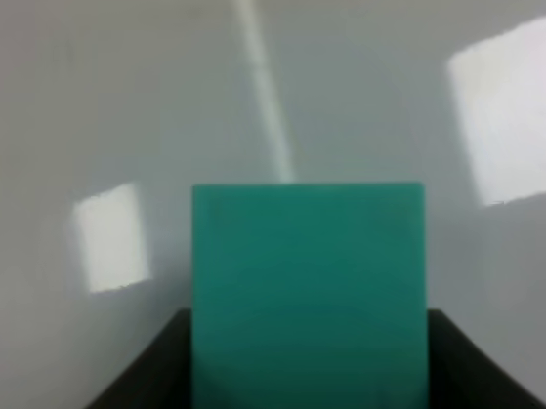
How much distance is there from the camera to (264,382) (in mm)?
107

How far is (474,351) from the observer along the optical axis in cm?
10.3

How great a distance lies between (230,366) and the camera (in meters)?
0.108

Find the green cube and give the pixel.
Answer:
(309, 260)

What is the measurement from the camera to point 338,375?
0.107 m

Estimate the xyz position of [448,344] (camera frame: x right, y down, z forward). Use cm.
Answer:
(3.2, 2.6, 10.9)

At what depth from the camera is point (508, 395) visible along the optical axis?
0.088m

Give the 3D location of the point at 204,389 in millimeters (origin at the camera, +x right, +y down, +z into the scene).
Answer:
(-12, 33, 108)

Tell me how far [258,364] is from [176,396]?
15mm

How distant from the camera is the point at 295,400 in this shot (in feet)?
0.351

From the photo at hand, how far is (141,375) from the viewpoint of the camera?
0.320ft

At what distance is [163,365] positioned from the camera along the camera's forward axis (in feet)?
0.347
